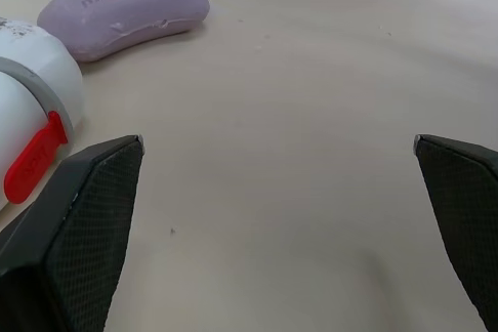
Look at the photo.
Using a heat-style depth colormap where near is light and far is dark, would the red latch or the soap bar be the darker patch? Select the red latch or the soap bar.
A: the red latch
B: the soap bar
=> B
If both were the same real size, which would look smaller in the photo: the red latch or the soap bar?
A: the soap bar
B: the red latch
=> A
